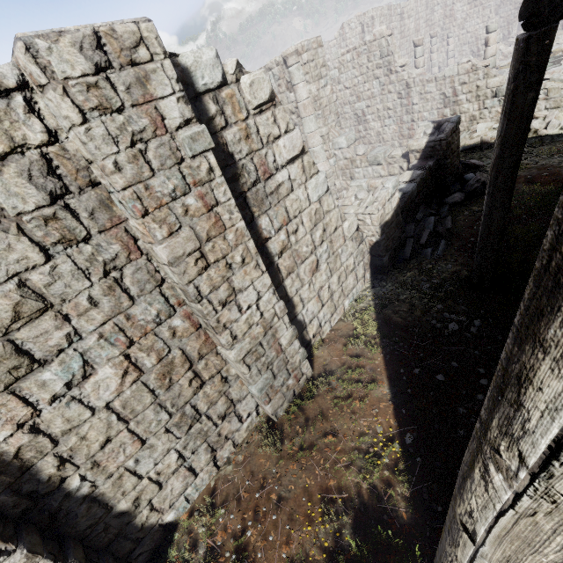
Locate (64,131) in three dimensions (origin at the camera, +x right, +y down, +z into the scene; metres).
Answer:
(-2.23, -1.54, 2.90)

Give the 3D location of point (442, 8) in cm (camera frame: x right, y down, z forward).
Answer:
(1513, -2561, 2639)

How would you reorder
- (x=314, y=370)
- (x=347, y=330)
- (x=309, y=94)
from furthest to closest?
1. (x=309, y=94)
2. (x=347, y=330)
3. (x=314, y=370)

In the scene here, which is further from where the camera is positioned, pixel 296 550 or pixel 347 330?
pixel 347 330

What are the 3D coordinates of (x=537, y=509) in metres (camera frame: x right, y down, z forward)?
(0.94, 0.84, 1.04)

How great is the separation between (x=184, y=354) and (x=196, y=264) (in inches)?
59.4

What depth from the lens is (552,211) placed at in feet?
25.3

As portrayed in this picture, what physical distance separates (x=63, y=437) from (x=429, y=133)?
42.1 feet

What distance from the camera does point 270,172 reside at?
4930mm

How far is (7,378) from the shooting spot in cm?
293

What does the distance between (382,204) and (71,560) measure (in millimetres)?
8287

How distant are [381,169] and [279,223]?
8.61 m

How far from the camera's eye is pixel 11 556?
290 cm

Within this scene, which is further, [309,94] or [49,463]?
[309,94]

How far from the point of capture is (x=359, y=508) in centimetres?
408

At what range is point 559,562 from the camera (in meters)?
1.11

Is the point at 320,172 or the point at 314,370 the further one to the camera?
the point at 314,370

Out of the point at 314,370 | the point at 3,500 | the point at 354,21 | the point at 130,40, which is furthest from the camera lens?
the point at 354,21

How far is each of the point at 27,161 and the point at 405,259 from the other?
8.25 m

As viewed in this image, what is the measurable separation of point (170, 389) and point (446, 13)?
38.8m

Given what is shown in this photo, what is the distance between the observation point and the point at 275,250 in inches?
211

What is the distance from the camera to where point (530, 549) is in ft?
3.92

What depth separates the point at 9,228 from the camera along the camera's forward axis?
274cm
